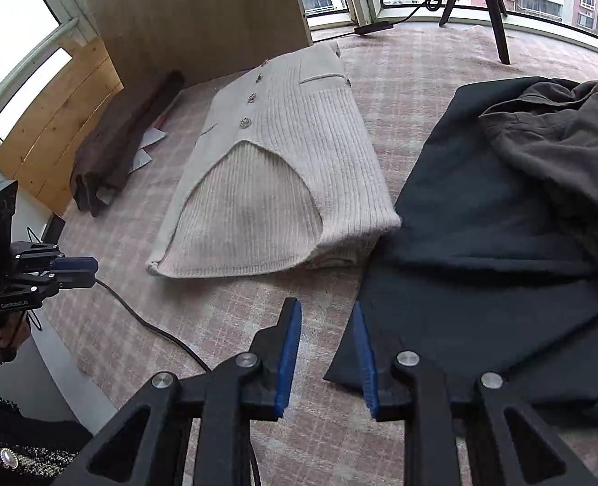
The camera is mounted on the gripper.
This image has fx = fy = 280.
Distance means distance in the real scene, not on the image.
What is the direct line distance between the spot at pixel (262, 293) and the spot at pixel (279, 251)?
3.7 centimeters
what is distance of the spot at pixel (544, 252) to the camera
13.3 centimeters
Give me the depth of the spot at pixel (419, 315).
17.1 centimeters
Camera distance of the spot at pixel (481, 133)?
19.3 centimeters
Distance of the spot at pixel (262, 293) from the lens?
22.6 centimeters
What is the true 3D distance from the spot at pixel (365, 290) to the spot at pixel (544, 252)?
13.2 centimeters
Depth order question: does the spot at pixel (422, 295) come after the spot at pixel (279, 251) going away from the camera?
no
